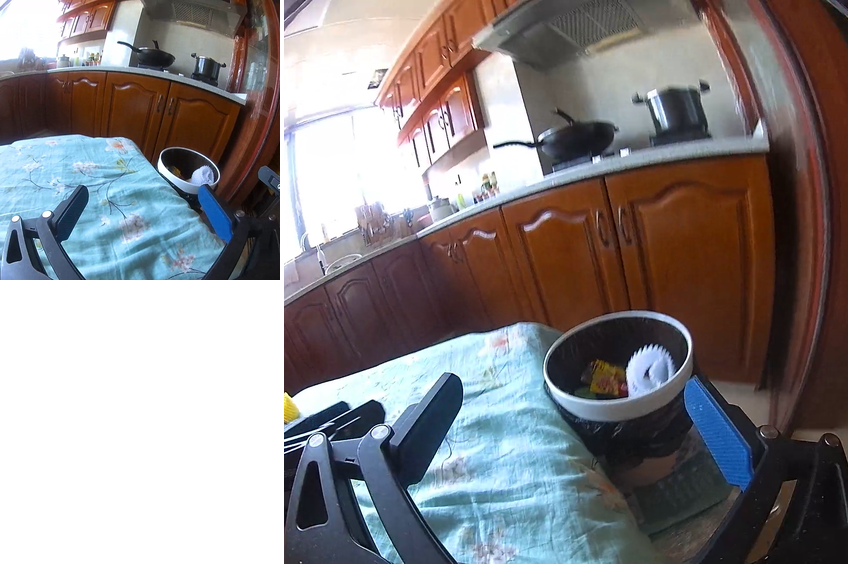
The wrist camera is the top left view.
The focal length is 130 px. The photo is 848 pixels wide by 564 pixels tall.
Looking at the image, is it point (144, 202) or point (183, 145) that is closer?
point (144, 202)

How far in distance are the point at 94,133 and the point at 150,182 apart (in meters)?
0.909

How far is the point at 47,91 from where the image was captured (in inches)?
46.99

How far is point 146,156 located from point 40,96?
1.341 m

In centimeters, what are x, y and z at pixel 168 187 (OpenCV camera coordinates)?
(7.0, 11.5, 30.3)

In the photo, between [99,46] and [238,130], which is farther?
[99,46]

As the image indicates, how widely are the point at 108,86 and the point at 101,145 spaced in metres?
0.623

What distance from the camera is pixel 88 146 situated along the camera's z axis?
41.3cm

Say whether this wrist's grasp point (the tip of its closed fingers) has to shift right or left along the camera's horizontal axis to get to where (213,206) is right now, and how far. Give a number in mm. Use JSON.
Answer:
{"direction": "right", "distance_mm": 49}

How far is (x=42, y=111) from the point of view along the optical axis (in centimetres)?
123.2

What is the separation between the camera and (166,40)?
1.075 metres

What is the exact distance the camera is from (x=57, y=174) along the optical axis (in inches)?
10.78

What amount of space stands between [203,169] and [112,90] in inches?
31.17

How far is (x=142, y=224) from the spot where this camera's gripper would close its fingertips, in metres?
0.134

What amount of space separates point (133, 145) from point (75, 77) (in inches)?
37.32

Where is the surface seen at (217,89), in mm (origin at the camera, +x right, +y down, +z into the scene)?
(422, -285, 601)

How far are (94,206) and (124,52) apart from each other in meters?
1.258

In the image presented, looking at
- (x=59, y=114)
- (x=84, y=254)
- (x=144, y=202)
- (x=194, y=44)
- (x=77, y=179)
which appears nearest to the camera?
(x=84, y=254)

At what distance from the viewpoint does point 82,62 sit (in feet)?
4.149

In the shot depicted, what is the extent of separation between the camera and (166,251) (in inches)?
6.25

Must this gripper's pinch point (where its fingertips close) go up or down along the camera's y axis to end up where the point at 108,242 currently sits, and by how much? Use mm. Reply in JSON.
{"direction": "down", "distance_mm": 119}

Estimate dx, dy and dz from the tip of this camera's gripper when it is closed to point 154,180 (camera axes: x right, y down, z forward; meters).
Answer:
(0.031, 0.057, 0.189)

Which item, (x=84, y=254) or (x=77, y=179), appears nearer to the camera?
(x=84, y=254)

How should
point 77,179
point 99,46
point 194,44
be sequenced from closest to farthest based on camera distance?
1. point 77,179
2. point 194,44
3. point 99,46

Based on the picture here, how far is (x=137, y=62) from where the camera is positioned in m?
1.108

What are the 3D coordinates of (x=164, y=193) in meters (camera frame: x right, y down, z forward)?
(0.055, 0.122, 0.282)

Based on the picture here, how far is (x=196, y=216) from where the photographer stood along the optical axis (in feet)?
0.761
